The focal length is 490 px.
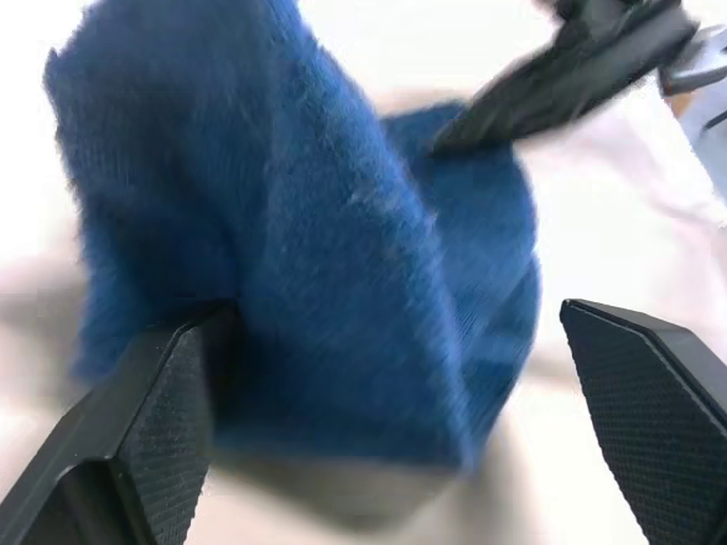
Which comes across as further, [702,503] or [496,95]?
[496,95]

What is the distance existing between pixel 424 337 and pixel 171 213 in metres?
0.051

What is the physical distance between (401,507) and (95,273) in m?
0.073

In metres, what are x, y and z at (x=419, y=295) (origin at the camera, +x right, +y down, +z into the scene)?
(0.008, 0.003, 0.072)

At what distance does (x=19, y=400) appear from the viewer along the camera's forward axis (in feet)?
0.281

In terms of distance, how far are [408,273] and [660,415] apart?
0.042 metres

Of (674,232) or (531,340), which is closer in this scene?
(531,340)

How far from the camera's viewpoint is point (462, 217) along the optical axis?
119 mm

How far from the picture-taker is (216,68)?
2.92 inches

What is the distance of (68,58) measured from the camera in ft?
0.260

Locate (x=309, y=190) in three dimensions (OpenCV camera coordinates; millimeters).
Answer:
(-8, -12, 70)

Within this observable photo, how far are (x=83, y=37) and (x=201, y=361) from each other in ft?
0.184

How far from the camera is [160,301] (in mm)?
92

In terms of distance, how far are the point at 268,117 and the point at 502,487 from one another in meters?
0.085

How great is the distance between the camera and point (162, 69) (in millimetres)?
78

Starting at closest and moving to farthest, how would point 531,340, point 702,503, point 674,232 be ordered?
1. point 702,503
2. point 531,340
3. point 674,232

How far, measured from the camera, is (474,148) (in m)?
0.125

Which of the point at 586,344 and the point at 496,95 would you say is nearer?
the point at 586,344

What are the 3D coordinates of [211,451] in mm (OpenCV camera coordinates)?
(-27, 31, 83)

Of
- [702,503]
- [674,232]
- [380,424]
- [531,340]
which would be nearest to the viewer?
[702,503]

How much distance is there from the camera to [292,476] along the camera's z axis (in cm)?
9.2

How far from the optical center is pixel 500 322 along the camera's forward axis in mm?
103

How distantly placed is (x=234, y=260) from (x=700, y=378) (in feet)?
0.251
